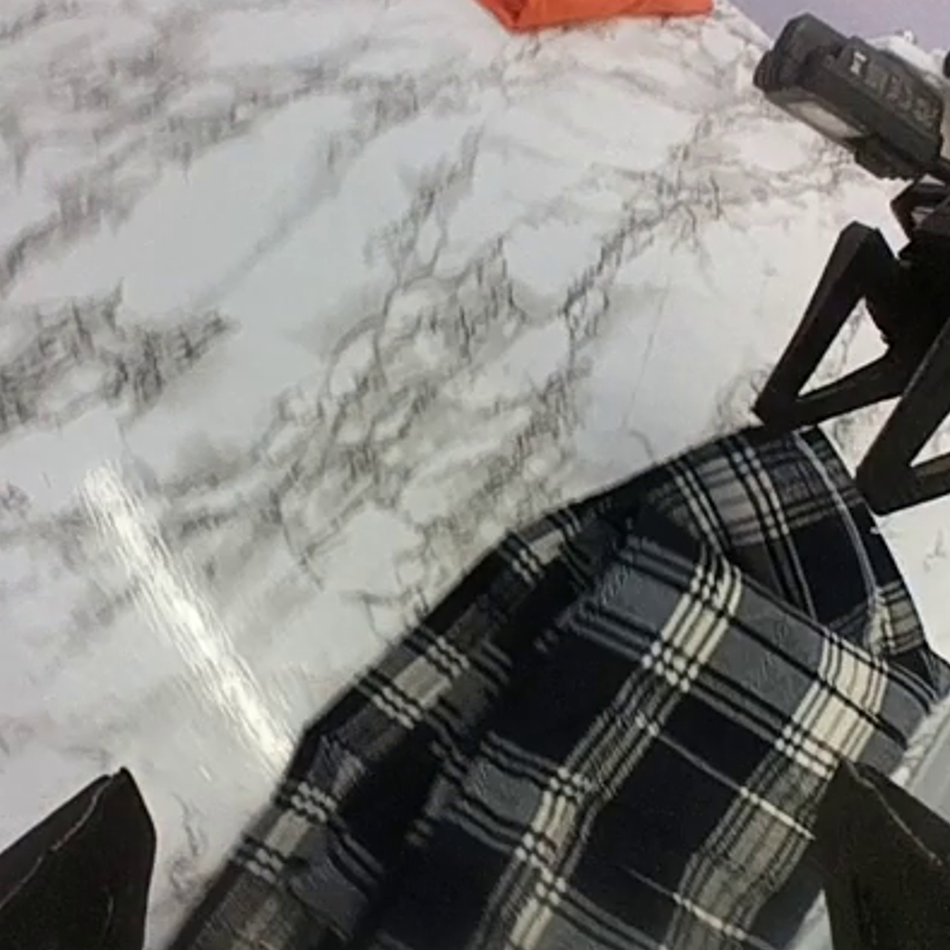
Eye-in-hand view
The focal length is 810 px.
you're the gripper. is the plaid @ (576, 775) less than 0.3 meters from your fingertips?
yes
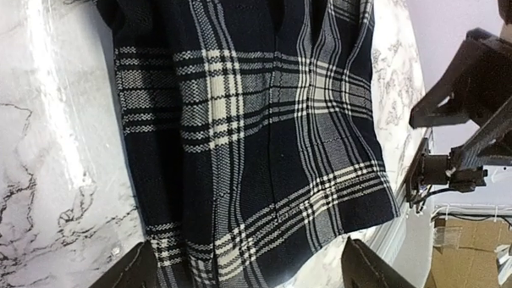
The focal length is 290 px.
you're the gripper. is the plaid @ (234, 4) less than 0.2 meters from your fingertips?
yes
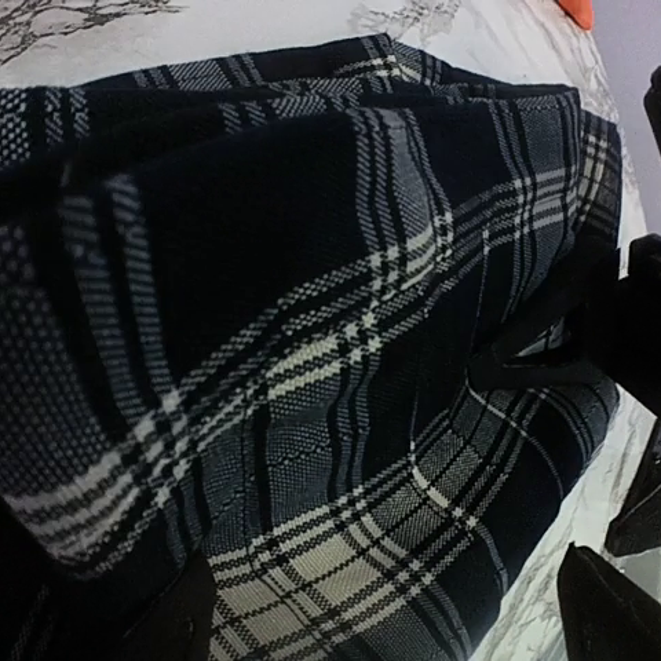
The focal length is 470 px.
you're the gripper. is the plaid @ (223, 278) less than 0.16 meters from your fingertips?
yes
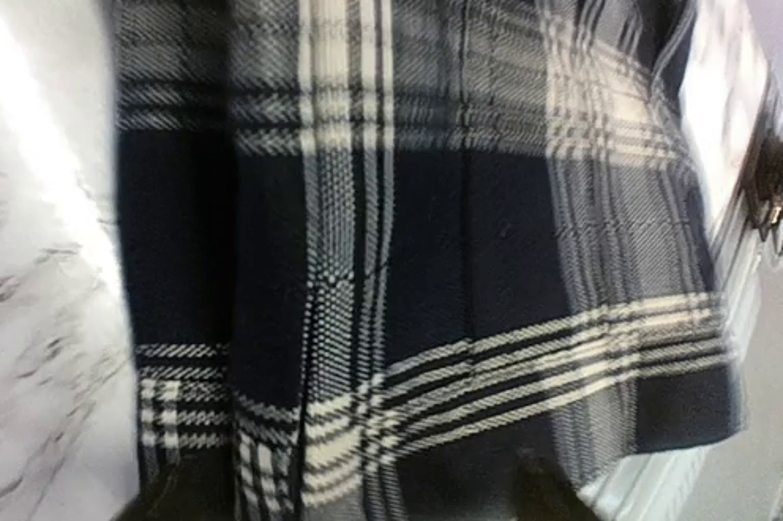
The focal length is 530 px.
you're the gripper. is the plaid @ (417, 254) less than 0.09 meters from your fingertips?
yes
